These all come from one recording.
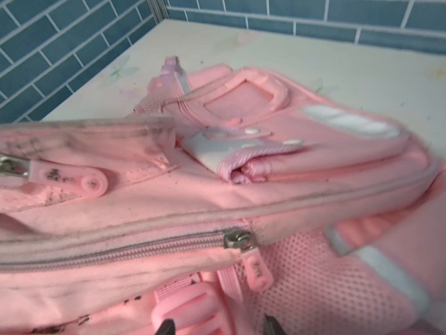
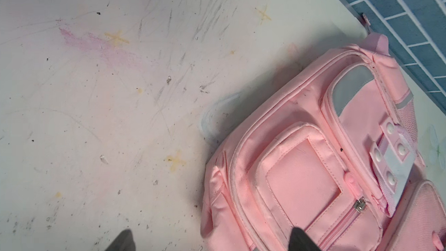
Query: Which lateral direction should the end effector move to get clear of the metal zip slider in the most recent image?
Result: Left
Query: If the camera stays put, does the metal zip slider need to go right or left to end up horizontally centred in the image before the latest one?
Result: Right
